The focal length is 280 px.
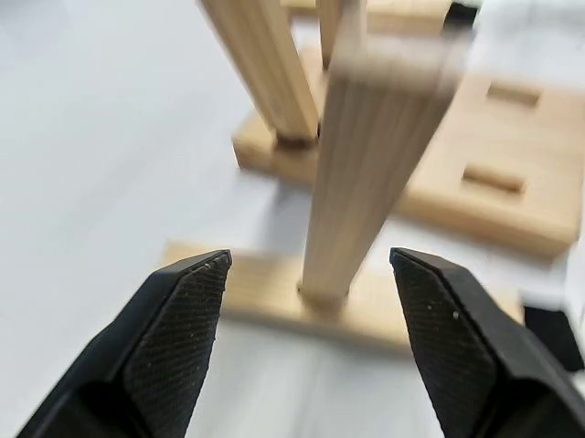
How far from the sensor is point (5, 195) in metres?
0.249

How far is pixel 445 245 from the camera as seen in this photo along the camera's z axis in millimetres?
187

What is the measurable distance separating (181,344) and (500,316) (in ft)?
0.234

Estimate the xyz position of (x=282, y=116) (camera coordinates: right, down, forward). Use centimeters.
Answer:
(-1.3, -8.0, 18.3)

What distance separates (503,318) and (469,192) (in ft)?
0.492

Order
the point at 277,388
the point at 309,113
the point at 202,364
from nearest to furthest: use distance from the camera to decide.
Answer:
the point at 202,364 < the point at 277,388 < the point at 309,113

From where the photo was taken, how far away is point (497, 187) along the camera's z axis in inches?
7.38

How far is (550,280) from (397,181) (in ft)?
0.547

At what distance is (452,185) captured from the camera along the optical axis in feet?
0.608

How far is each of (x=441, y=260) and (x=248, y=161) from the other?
0.183 metres

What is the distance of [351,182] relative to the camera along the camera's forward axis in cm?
7.6

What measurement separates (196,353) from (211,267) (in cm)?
2.5

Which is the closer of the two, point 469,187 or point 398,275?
point 398,275

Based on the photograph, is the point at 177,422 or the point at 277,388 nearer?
the point at 177,422

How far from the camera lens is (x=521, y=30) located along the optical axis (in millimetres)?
301

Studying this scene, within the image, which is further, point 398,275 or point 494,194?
point 494,194

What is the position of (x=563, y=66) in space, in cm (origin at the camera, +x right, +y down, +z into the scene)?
(25.9, -17.1, 26.9)

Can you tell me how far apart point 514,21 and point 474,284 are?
40.8cm

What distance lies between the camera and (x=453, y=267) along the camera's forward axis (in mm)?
70

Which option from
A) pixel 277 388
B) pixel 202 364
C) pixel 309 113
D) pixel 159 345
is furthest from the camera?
pixel 309 113

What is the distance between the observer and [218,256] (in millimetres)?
94

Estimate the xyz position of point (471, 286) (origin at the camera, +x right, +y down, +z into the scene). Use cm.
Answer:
(3.9, 1.1, 6.4)

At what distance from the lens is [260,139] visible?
0.213m
